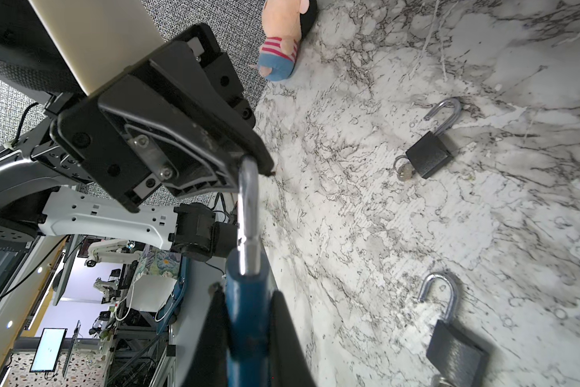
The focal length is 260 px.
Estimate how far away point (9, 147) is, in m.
0.28
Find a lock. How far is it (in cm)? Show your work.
Pixel: (427, 155)
Edge pixels: (419, 174), (458, 99)
Size in pixels = √((458 - 419)² + (174 - 99)²) = 85 px
True size ≈ 7.0 cm
Distance from the camera = focal length · true size / size in pixels = 260 · 7.0 / 85 = 21.4 cm
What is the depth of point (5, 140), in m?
0.65
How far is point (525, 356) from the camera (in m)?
0.16
